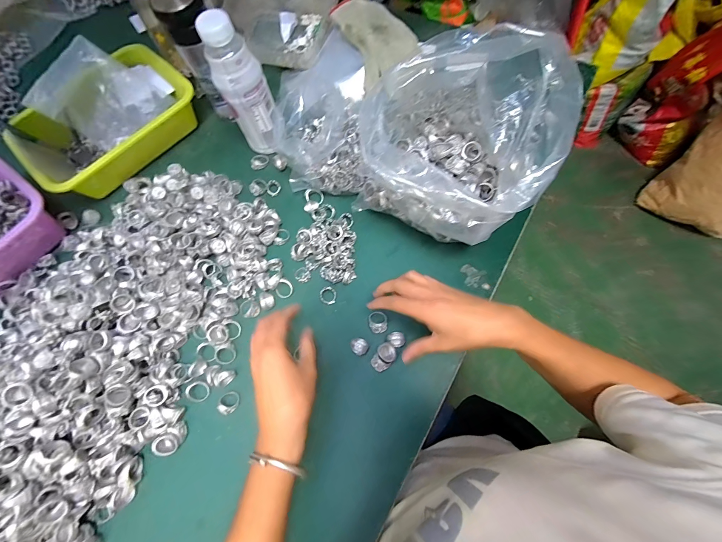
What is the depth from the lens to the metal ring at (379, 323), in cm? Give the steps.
Edges: (377, 311), (377, 334)
Physical span across the line of sight ≈ 3.1 cm
Span in pixels = 334 - 311 = 23 px
Focal length ≈ 310 px
Distance = focal length * physical span / span in pixels = 310 * 3.1 / 23 = 41.8 cm
